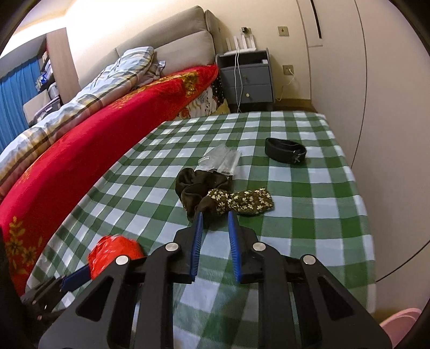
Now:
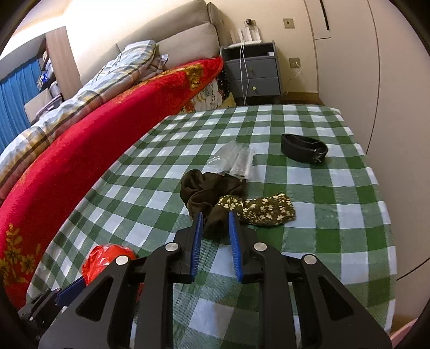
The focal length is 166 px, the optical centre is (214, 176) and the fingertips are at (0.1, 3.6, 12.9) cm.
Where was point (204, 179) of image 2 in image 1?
[196, 175]
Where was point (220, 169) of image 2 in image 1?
[209, 167]
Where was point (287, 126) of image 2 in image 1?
[273, 131]
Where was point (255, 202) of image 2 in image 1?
[238, 194]
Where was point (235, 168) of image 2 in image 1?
[222, 166]
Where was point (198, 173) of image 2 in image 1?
[191, 171]
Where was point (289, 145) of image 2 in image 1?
[271, 147]
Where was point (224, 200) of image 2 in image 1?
[211, 192]
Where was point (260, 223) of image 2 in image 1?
[242, 212]
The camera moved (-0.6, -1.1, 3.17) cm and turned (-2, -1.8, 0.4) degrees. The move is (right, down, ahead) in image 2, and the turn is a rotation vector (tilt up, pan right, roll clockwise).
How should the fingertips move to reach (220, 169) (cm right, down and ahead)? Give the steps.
In image 1: (209, 167)
Lens distortion: small
Corrected for the turn = (209, 167) rotated by (2, 1.8, -0.4) degrees = (214, 161)
Parallax in y = 161 - 169 = -8 px, too small to triangulate
Depth by eye ≈ 17.8 cm
Right of the camera = (x - centre x) × depth / focal length = (220 - 214) × 17.8 / 166 = 0.6 cm
Down from the camera = (y - centre y) × depth / focal length = (169 - 176) × 17.8 / 166 = -0.8 cm
Offset = (right, down, depth) - fingertips = (0.6, -0.8, 17.8) - (0.1, 3.6, 12.9) = (0.5, -4.4, 4.9) cm
Between the fingers? no
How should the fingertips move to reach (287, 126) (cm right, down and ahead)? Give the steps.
In image 1: (273, 131)
Lens distortion: too large to triangulate
Depth by eye ≈ 27.5 cm
Right of the camera ≈ 13.6 cm
Down from the camera ≈ -9.3 cm
Offset = (right, down, depth) - fingertips = (13.6, -9.3, 27.5) - (0.1, 3.6, 12.9) = (13.5, -12.9, 14.6) cm
Between the fingers? no
